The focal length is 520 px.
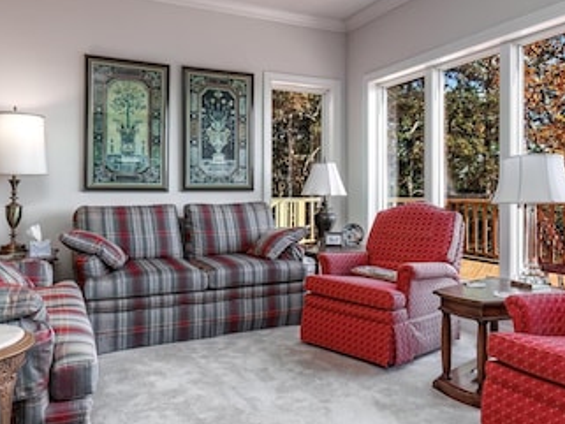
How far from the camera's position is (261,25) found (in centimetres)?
494

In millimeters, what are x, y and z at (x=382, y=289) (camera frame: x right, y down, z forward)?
(605, 459, 3115)

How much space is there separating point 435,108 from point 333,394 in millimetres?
2667

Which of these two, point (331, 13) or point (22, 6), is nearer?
point (22, 6)

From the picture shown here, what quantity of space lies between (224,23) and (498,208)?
9.52 feet

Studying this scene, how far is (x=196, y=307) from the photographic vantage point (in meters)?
3.76

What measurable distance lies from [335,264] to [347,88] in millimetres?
2349

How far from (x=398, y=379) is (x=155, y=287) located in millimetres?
1722

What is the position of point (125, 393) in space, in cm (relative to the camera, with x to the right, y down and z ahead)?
(-80, 93, 277)

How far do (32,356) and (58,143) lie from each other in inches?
108

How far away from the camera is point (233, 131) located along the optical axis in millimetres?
4835

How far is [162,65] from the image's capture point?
14.8 ft

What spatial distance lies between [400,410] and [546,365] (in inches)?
32.6

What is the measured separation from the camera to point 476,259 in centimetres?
422

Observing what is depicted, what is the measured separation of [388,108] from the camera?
16.5 feet

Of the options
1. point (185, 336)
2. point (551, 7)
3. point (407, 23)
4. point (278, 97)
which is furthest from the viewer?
point (278, 97)

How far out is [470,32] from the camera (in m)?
3.75

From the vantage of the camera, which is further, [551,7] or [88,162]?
[88,162]

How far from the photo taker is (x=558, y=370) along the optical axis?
1822mm

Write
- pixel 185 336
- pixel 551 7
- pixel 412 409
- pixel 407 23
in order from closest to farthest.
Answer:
1. pixel 412 409
2. pixel 551 7
3. pixel 185 336
4. pixel 407 23

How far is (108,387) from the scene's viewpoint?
2843mm

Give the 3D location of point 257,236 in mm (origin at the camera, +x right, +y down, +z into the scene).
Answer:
(-201, 206, 4502)

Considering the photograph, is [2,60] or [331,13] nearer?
[2,60]
